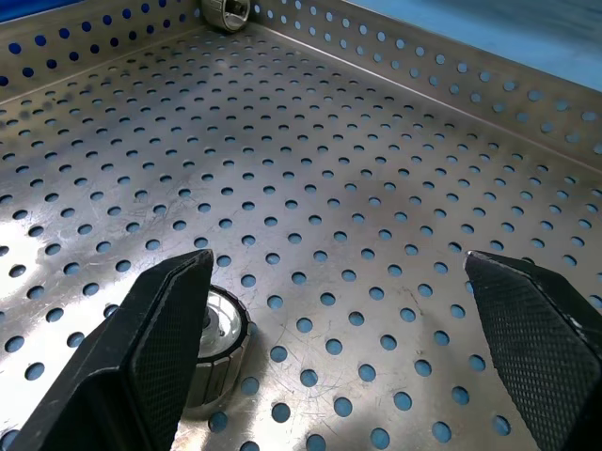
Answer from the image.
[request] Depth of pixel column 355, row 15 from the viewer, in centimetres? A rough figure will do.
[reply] 26 cm
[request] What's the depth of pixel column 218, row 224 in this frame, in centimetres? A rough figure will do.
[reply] 17 cm
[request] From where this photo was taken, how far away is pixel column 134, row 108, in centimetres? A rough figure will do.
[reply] 23 cm
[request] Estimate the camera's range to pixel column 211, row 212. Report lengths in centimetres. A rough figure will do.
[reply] 18 cm
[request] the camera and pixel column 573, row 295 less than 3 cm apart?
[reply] no
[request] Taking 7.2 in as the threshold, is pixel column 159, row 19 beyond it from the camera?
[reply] yes
